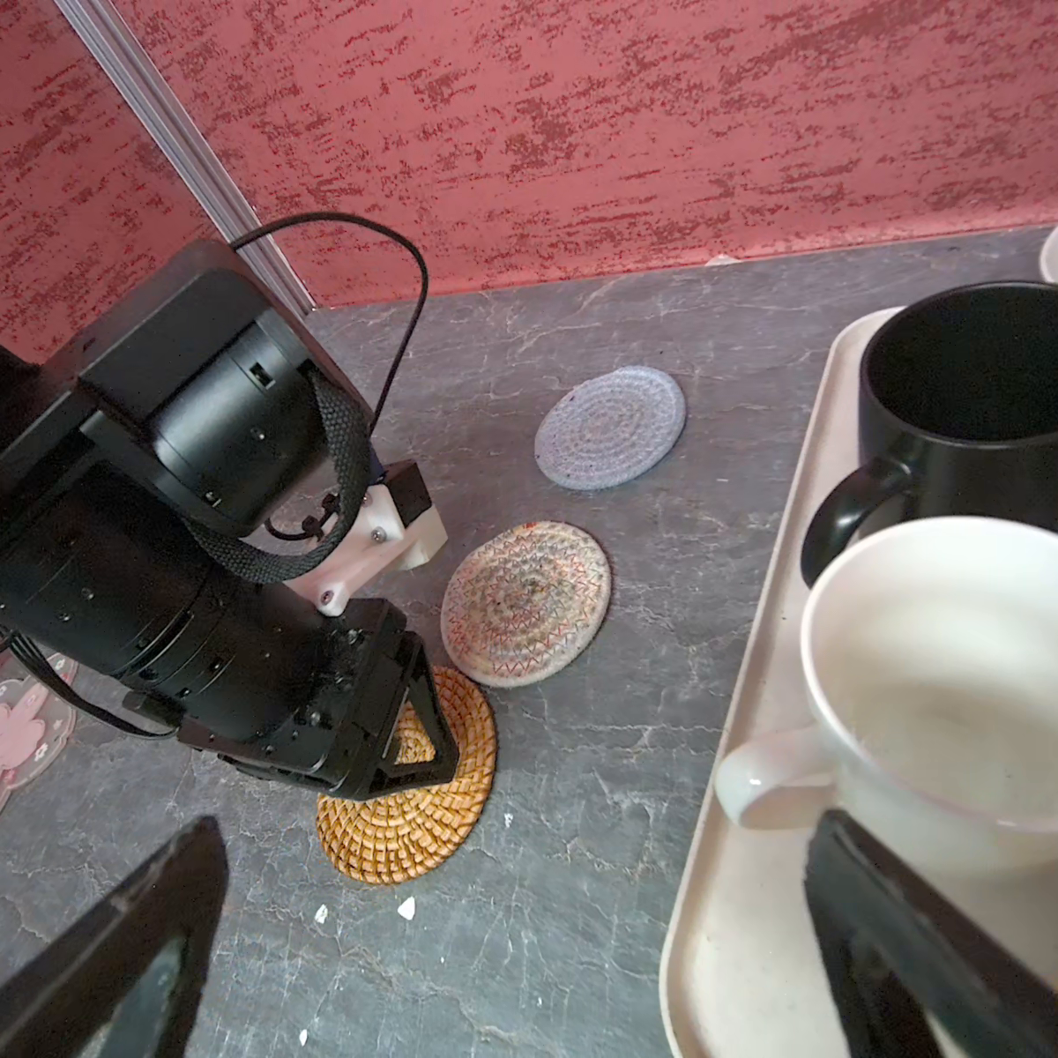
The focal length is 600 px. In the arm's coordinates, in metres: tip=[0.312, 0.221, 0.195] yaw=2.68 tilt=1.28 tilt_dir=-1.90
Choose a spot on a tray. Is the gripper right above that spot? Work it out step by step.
Tray: pixel (744, 994)
Where the gripper would land: (707, 1014)
Error right in the picture ≈ 0.014 m
Error up in the picture ≈ 0.005 m
Picture right, in the arm's axes = (cos(yaw), sin(yaw)) = (cos(2.68), sin(2.68)) = (-0.895, 0.445)
Picture up, in the arm's axes = (-sin(yaw), cos(yaw)) = (-0.445, -0.895)
Move = error right × picture right + error up × picture up = 0.014 × (-0.895, 0.445) + 0.005 × (-0.445, -0.895) = (-0.015, 0.002) m
Goal = tip + move = (0.312, 0.221) + (-0.015, 0.002) = (0.297, 0.223) m
Length of the move = √((-0.015)² + 0.002²) = 0.015 m
Lined up (within 0.02 m)? 0.015 < 0.02, so yes
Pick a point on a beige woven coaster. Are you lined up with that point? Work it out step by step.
Beige woven coaster: pixel (386, 839)
Where the gripper would land: (707, 1014)
Error right in the picture ≈ -0.138 m
Error up in the picture ≈ 0.072 m
Picture right, in the arm's axes = (cos(yaw), sin(yaw)) = (cos(2.68), sin(2.68)) = (-0.895, 0.445)
Picture up, in the arm's axes = (-sin(yaw), cos(yaw)) = (-0.445, -0.895)
Move = error right × picture right + error up × picture up = -0.138 × (-0.895, 0.445) + 0.072 × (-0.445, -0.895) = (0.091, -0.126) m
Goal = tip + move = (0.312, 0.221) + (0.091, -0.126) = (0.403, 0.095) m
Length of the move = √(0.091² + (-0.126)²) = 0.155 m
Lined up (within 0.02 m)? 0.155 ≥ 0.02, so no
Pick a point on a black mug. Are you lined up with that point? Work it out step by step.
Black mug: pixel (1003, 372)
Where the gripper would land: (707, 1014)
Error right in the picture ≈ 0.174 m
Error up in the picture ≈ 0.175 m
Picture right, in the arm's axes = (cos(yaw), sin(yaw)) = (cos(2.68), sin(2.68)) = (-0.895, 0.445)
Picture up, in the arm's axes = (-sin(yaw), cos(yaw)) = (-0.445, -0.895)
Move = error right × picture right + error up × picture up = 0.174 × (-0.895, 0.445) + 0.175 × (-0.445, -0.895) = (-0.234, -0.079) m
Goal = tip + move = (0.312, 0.221) + (-0.234, -0.079) = (0.078, 0.142) m
Length of the move = √((-0.234)² + (-0.079)²) = 0.247 m
Lined up (within 0.02 m)? 0.247 ≥ 0.02, so no
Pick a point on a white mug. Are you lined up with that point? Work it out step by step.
White mug: pixel (1009, 689)
Where the gripper would land: (707, 1014)
Error right in the picture ≈ 0.126 m
Error up in the picture ≈ 0.072 m
Picture right, in the arm's axes = (cos(yaw), sin(yaw)) = (cos(2.68), sin(2.68)) = (-0.895, 0.445)
Picture up, in the arm's axes = (-sin(yaw), cos(yaw)) = (-0.445, -0.895)
Move = error right × picture right + error up × picture up = 0.126 × (-0.895, 0.445) + 0.072 × (-0.445, -0.895) = (-0.145, -0.008) m
Goal = tip + move = (0.312, 0.221) + (-0.145, -0.008) = (0.167, 0.213) m
Length of the move = √((-0.145)² + (-0.008)²) = 0.145 m
Lined up (within 0.02 m)? 0.145 ≥ 0.02, so no
